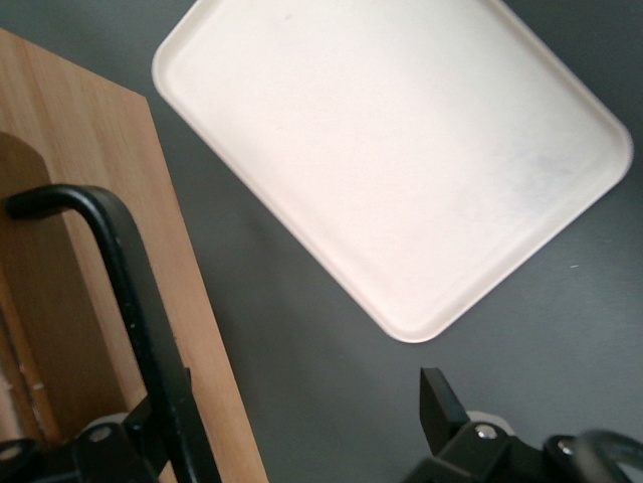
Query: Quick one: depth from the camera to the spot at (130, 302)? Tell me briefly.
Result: 0.108 m or so.
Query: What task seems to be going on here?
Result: The task isn't clear from this one view, though the open gripper is near a wooden object and an empty tray.
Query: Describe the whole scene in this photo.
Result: A pale, rounded rectangular tray with a shallow rim lies empty on a dark grey surface. On the left is a light wooden object with a rounded recess or opening, partly hidden behind a bent black bar. Black mechanical parts with metal screws show along the bottom edge.
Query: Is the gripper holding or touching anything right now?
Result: The gripper doesn't appear to be holding anything, and its jaws look open.
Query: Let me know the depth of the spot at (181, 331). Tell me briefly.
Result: 0.189 m from the camera.
